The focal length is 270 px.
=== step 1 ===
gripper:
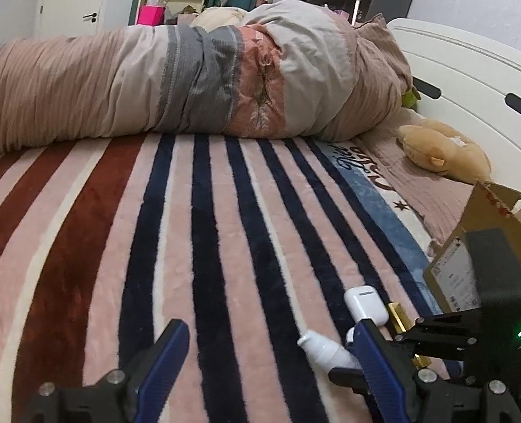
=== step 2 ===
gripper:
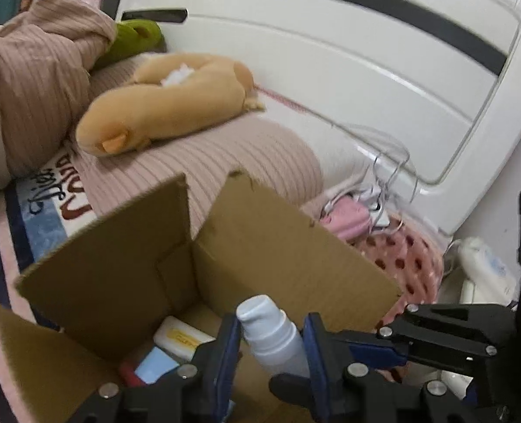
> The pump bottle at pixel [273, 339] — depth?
about 10.2cm
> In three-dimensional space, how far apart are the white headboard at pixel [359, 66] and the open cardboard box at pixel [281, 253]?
about 44.7cm
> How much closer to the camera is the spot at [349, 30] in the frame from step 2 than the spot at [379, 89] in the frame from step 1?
13.3cm
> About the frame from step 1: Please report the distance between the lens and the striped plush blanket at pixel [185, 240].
about 30.3cm
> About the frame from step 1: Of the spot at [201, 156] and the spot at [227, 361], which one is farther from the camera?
the spot at [201, 156]
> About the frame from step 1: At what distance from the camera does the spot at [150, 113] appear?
about 46.3cm
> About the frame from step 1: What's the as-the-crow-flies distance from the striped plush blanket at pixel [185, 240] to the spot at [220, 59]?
about 37.6cm
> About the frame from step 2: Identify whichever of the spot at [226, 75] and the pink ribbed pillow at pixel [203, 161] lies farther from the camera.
the spot at [226, 75]
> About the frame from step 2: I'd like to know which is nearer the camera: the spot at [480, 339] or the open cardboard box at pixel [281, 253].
the spot at [480, 339]
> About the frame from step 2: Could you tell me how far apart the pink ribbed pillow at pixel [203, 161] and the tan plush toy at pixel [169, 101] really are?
about 12.2cm
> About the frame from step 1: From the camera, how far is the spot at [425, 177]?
about 50.6cm
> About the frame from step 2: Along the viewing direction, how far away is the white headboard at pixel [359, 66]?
about 44.0cm
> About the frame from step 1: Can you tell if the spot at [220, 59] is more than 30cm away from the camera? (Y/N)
Y
